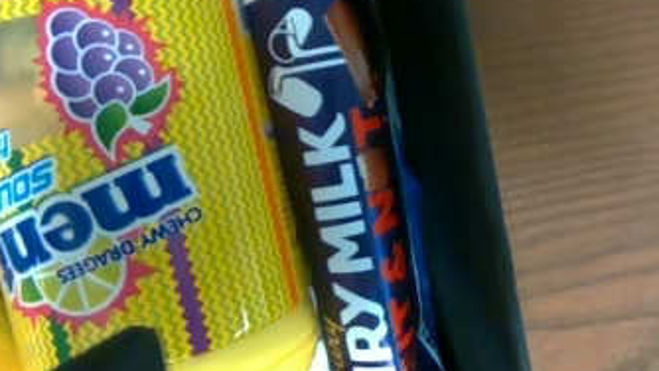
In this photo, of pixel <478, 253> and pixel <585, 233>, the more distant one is pixel <585, 233>.
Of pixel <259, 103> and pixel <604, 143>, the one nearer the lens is pixel <259, 103>.
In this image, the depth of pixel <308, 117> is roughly 4.9 inches.
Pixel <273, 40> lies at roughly 4.9 inches from the camera.
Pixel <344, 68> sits 4.9 inches from the camera.
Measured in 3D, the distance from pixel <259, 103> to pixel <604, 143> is 5.5 inches.
